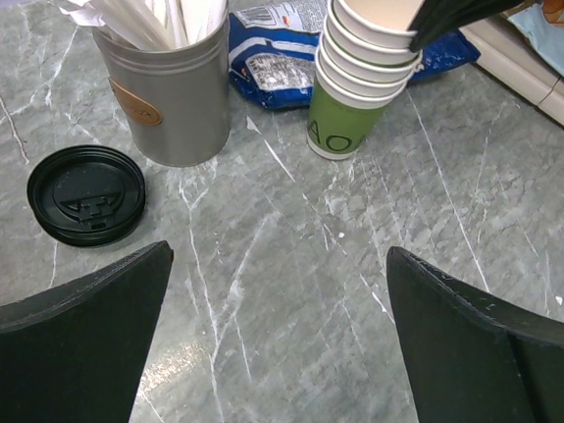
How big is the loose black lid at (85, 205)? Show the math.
Actual size ~ 9.5 cm
Endpoints: (85, 145), (85, 246)
Size in the image = 246 - 145 = 101 px
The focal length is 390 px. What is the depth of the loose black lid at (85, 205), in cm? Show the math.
Distance from the camera = focal length * actual size / size in the image = 390 * 9.5 / 101 = 36.7 cm
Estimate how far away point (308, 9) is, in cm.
48.4
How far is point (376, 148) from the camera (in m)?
0.45
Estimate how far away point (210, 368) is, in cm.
32.9
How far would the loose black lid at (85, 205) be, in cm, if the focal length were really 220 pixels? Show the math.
Distance from the camera = focal length * actual size / size in the image = 220 * 9.5 / 101 = 20.7 cm
